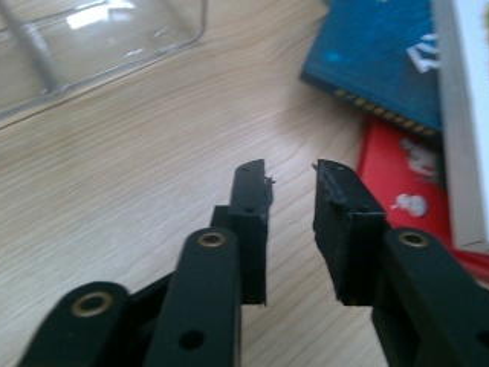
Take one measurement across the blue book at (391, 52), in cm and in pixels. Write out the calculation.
True size ≈ 6.0 cm
Opposite edges: (324, 19), (438, 76)
Size in the image = √((438 - 324)² + (76 - 19)²) = 127 px
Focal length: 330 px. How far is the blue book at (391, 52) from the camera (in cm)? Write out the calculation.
Depth = focal length × true size / size in the image = 330 × 6.0 / 127 = 15.6 cm
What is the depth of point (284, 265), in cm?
14.2
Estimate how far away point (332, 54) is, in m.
0.152
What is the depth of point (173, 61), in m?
0.172
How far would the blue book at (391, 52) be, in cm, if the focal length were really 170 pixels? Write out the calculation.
Depth = focal length × true size / size in the image = 170 × 6.0 / 127 = 8.0 cm
